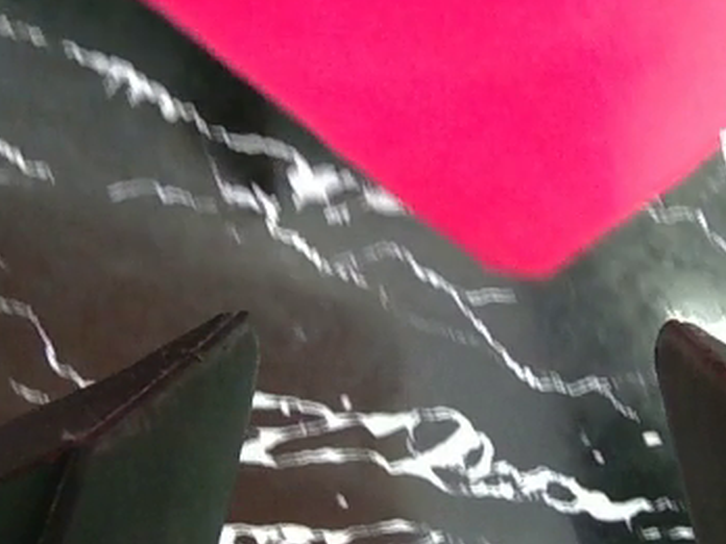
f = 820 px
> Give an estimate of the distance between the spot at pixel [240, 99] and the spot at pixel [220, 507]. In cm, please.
7.0 cm
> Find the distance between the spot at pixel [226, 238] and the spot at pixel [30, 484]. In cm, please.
9.4 cm
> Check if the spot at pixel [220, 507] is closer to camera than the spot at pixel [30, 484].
no
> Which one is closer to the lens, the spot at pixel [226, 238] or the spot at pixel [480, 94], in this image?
the spot at pixel [480, 94]
